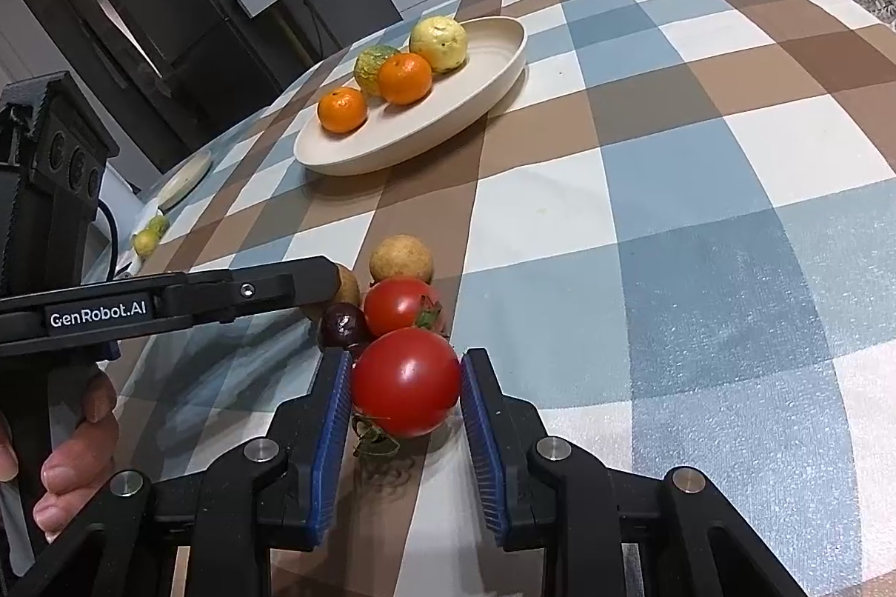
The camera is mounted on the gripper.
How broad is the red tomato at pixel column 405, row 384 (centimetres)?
Looks like 3.0 centimetres.
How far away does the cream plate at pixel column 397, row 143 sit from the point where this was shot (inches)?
About 10.6 inches.
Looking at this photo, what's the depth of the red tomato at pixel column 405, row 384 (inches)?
Somewhere near 4.6 inches.
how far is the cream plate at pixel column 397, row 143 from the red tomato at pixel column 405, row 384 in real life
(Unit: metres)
0.183 metres
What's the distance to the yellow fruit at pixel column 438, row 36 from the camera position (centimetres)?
Approximately 34.3 centimetres.
